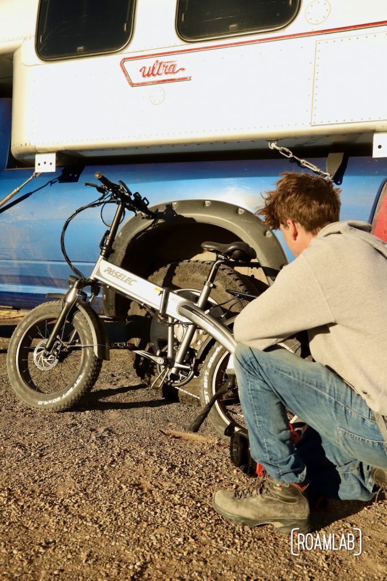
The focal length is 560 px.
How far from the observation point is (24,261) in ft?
14.1

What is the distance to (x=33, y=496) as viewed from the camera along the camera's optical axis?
2.47m

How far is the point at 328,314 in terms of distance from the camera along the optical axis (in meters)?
1.98

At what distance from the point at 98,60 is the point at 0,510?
290 cm

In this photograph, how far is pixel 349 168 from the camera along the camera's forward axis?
3.43 metres

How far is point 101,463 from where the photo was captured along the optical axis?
2838 millimetres

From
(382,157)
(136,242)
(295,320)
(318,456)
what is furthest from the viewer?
(136,242)

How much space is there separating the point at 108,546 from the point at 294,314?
112cm

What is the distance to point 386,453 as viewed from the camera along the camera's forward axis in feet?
6.69

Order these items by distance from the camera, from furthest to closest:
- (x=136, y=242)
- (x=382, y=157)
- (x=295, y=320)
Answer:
(x=136, y=242) → (x=382, y=157) → (x=295, y=320)

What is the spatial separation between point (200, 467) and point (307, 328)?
118 centimetres

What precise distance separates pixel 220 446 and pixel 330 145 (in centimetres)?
195

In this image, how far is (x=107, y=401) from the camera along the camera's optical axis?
3.93 m

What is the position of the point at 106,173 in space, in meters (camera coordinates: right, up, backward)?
(-0.64, 0.85, -4.05)

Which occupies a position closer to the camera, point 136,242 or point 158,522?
point 158,522

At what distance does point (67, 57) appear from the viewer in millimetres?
3914

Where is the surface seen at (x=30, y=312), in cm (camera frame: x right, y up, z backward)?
(-115, -16, -394)

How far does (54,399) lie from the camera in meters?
3.65

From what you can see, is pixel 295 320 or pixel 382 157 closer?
pixel 295 320

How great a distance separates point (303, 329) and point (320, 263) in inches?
9.8

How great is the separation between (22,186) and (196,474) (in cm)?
256

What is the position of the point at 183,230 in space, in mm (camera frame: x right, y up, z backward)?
(-71, 441, -4102)
